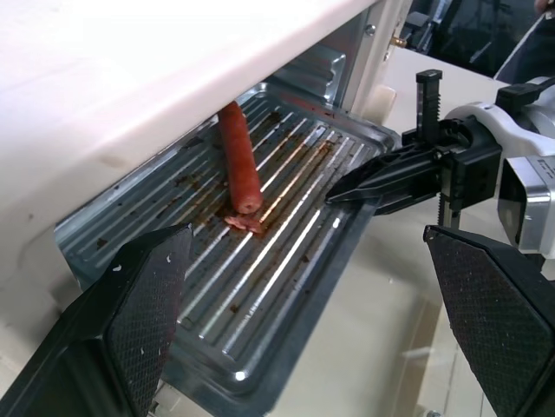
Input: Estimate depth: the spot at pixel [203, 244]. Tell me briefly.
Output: 20.8 centimeters or so.
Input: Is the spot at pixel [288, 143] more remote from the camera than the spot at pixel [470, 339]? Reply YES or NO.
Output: YES
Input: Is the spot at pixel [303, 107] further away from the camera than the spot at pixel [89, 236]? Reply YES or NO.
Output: YES
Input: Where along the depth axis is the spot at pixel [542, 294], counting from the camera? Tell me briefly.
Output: It's roughly 6.3 centimeters from the lens.
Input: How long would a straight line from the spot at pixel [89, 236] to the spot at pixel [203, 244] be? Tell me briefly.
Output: I get 6.5 centimeters.
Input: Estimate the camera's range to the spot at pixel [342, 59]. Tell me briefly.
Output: Roughly 26.8 centimeters from the viewpoint.
